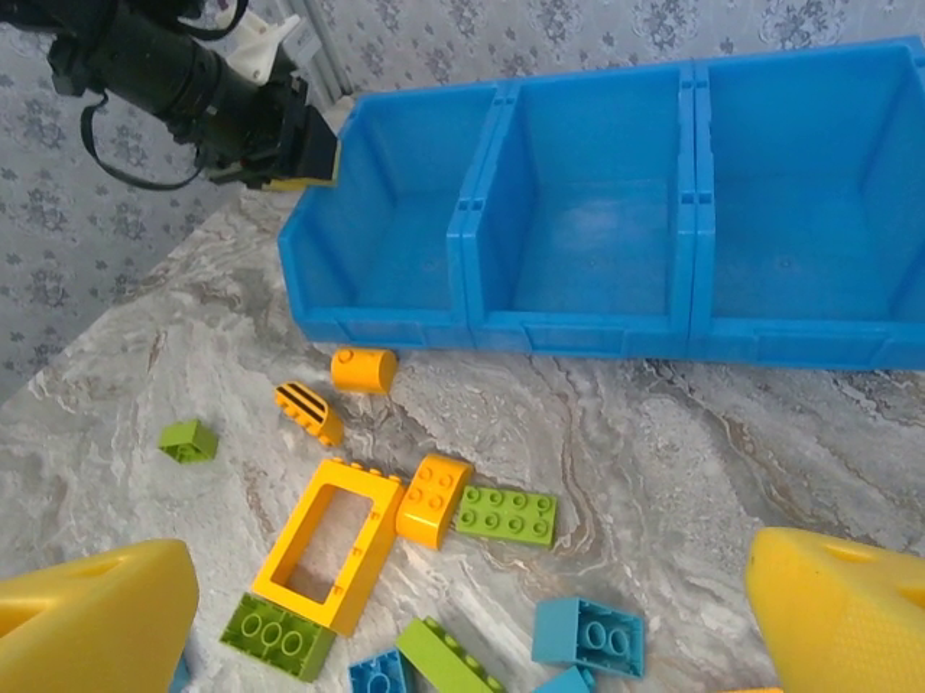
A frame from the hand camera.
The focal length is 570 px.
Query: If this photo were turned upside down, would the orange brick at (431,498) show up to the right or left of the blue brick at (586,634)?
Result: right
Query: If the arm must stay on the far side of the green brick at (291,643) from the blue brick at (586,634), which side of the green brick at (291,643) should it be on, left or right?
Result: left
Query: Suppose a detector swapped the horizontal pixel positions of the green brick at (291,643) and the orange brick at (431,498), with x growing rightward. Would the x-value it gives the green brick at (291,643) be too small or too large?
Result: too large
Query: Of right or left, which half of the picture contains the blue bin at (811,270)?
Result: right
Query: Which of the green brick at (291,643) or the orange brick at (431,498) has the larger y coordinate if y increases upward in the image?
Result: the orange brick
